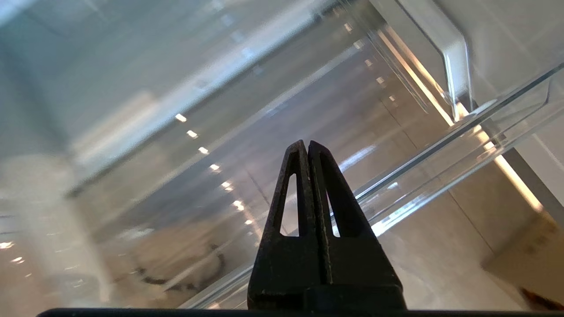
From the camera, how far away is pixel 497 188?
109.7cm

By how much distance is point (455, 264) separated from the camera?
107.1 cm

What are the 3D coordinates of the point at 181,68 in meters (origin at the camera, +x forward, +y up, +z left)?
(0.361, 0.112, 0.126)

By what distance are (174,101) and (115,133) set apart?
3.42 inches

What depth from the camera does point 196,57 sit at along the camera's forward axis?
1.187ft

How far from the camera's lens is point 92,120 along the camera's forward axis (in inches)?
14.05

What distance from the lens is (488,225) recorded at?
1.084 meters

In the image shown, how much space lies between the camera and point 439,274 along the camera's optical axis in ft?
3.526

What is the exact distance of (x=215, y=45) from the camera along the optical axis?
36.2 cm

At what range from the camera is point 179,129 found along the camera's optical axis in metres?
0.407

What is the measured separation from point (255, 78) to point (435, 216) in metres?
1.011

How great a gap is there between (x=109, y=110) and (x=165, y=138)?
0.078m

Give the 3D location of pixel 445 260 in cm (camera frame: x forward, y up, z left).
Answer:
(107.9, -39.7, -62.3)

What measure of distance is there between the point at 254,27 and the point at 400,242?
1029mm

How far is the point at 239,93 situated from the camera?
15.91 inches

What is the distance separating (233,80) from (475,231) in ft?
3.688

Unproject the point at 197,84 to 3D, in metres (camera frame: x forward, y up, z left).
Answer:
(0.382, 0.097, 0.112)
